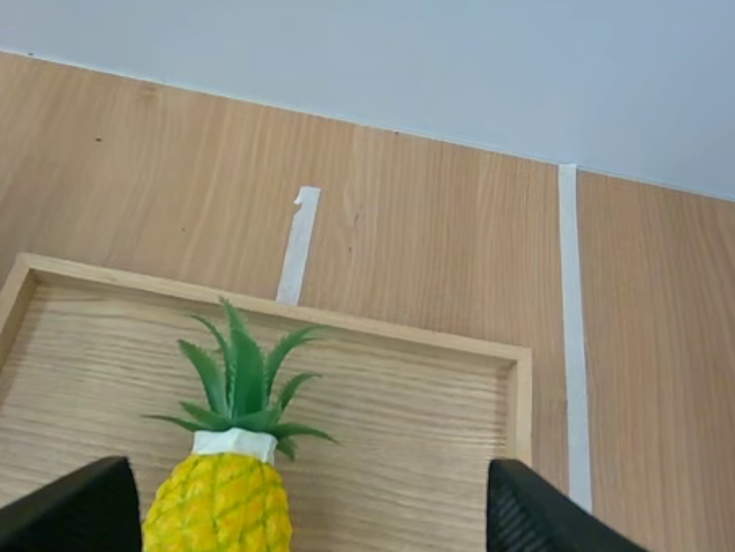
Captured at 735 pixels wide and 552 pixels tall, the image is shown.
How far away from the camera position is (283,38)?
0.37 meters

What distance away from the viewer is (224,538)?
220 mm

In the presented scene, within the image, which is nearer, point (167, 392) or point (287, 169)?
point (167, 392)

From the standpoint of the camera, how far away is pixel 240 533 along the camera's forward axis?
8.80 inches

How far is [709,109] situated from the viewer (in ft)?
1.23

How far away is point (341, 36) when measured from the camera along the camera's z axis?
0.36 meters

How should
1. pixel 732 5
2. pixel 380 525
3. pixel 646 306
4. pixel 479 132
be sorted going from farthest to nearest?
pixel 479 132
pixel 646 306
pixel 732 5
pixel 380 525

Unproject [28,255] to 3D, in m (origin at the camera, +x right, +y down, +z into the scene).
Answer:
(-0.166, -0.010, 0.312)

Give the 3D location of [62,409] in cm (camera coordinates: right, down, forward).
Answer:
(-14.2, 6.3, 29.2)

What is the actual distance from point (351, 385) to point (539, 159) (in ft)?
0.70

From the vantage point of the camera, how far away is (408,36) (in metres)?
0.36

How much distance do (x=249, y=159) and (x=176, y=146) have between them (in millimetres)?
44

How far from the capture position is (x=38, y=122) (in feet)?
1.26

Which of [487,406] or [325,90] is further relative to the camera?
[325,90]

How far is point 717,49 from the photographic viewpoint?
1.110 feet

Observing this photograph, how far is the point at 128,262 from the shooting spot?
0.35 metres

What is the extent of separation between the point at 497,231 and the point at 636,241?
95 mm

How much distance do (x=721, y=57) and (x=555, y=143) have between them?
0.10 meters

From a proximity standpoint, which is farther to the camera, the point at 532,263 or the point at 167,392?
the point at 532,263

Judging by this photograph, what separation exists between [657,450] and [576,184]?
0.592 ft

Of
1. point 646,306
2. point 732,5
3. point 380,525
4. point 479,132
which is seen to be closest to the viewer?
point 380,525

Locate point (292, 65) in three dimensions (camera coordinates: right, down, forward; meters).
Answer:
(-0.045, -0.126, 0.387)

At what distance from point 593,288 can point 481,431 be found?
0.414 feet
